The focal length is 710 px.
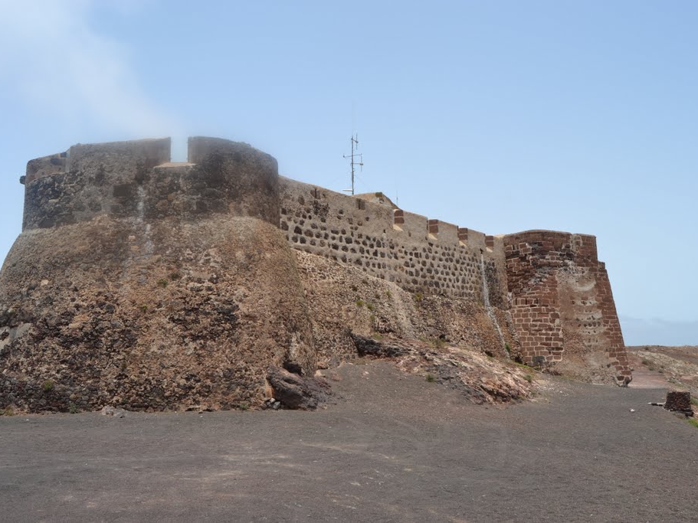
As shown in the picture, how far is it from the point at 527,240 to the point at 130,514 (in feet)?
51.8

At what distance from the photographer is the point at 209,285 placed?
1124 centimetres

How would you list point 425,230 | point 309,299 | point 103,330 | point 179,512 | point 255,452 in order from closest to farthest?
1. point 179,512
2. point 255,452
3. point 103,330
4. point 309,299
5. point 425,230

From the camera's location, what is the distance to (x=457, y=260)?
18.6m

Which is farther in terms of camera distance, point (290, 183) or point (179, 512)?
point (290, 183)

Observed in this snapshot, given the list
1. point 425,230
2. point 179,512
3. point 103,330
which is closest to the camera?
point 179,512

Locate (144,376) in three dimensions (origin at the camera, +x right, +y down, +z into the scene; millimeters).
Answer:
(-3018, 1695, 10476)

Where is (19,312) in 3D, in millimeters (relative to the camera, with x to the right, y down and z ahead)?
(-5142, 801, 11057)

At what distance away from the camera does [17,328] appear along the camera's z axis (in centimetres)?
1093

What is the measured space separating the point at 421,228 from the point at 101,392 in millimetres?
9647

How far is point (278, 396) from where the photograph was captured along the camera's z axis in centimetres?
1083

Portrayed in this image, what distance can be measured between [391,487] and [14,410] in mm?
6106

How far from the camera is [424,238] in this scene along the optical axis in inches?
699

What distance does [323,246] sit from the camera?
48.5ft

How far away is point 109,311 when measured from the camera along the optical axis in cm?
1083

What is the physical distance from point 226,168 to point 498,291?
397 inches

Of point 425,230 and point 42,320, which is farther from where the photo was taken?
point 425,230

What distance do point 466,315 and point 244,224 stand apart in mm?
8086

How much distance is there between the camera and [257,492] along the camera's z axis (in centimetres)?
678

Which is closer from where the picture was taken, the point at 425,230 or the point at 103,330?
the point at 103,330

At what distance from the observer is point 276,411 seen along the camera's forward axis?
10.6 meters

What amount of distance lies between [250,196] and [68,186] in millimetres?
3053

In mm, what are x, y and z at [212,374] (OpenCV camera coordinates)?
(-2040, 1696, 10638)
